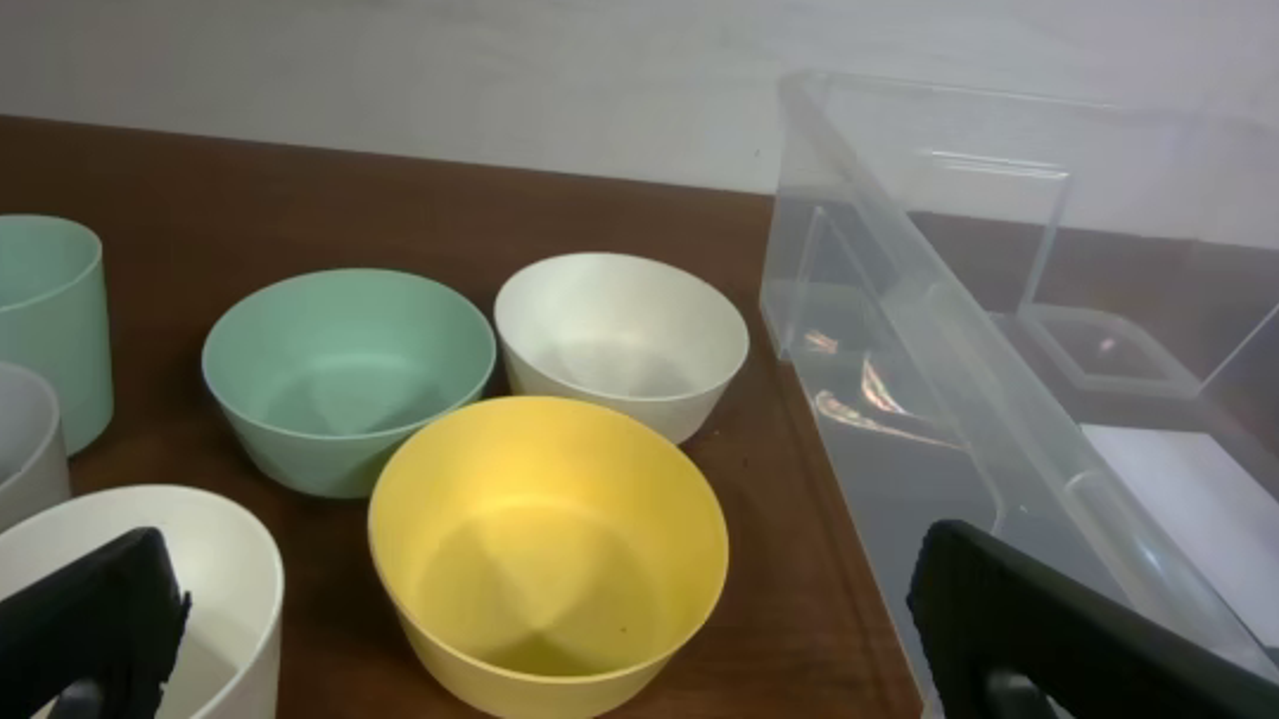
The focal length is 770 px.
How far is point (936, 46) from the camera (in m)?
0.56
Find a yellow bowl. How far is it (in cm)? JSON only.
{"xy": [544, 513], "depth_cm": 30.7}
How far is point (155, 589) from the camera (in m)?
0.09
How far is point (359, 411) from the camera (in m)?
0.35
